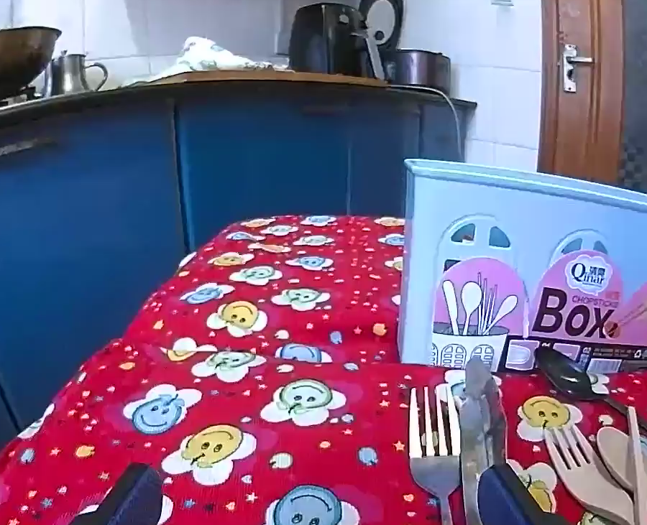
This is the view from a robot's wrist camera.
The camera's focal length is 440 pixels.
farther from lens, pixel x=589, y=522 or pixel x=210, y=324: pixel x=210, y=324
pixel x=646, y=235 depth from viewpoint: 0.202 meters
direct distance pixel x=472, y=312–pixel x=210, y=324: 0.170 meters
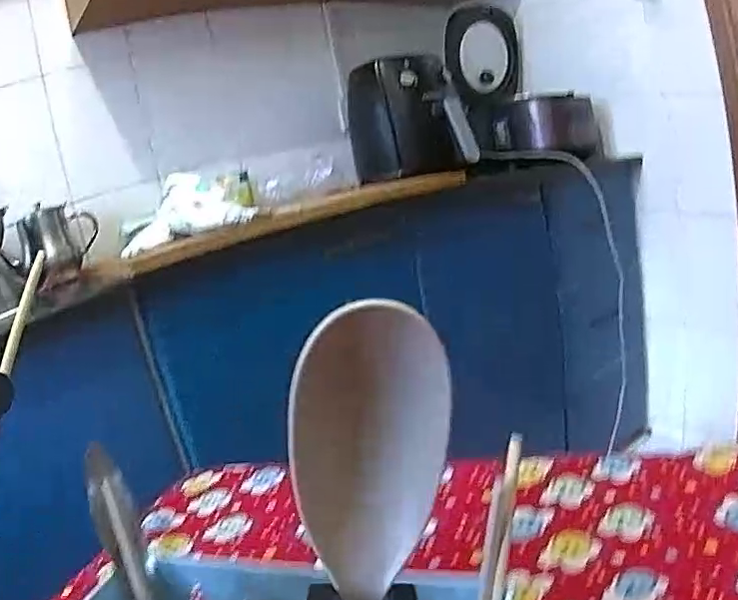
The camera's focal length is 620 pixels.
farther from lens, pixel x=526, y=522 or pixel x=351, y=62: pixel x=351, y=62
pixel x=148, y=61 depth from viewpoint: 1.239 meters
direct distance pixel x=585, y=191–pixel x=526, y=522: 1.083 meters
